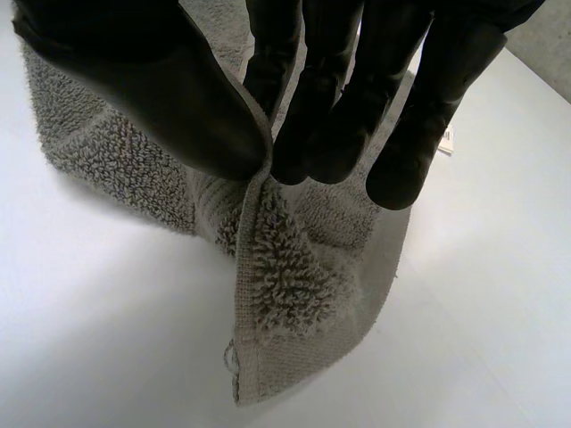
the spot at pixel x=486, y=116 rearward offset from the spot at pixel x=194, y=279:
23.1 centimetres
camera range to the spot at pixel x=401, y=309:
20.6 centimetres
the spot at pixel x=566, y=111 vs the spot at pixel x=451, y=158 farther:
the spot at pixel x=566, y=111
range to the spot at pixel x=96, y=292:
15.7 centimetres
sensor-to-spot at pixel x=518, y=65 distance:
56.0 centimetres
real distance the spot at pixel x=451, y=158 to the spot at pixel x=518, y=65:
37.6 centimetres
